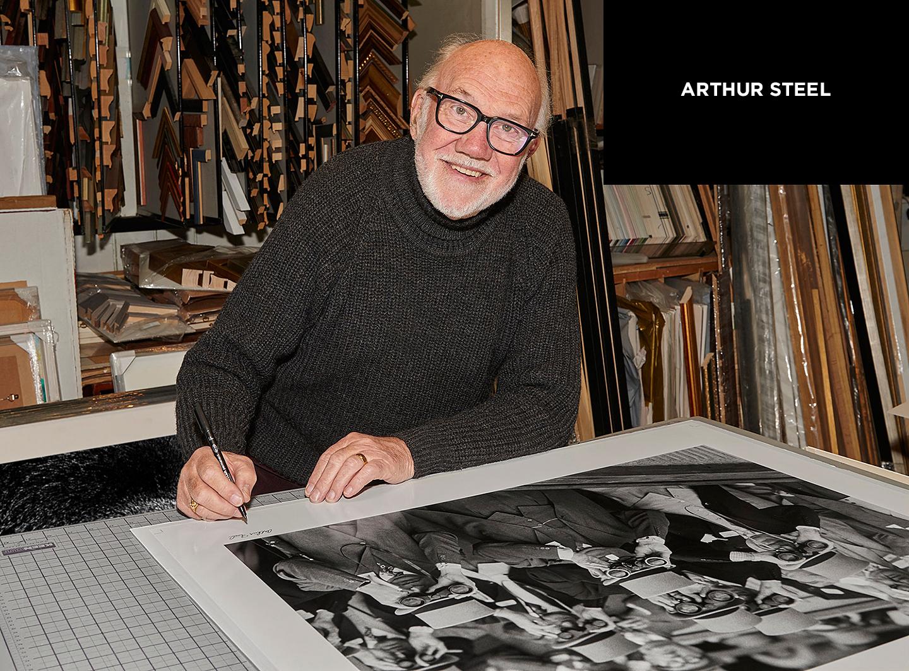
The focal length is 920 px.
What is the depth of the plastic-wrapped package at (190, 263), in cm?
243.9
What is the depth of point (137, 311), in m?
2.352
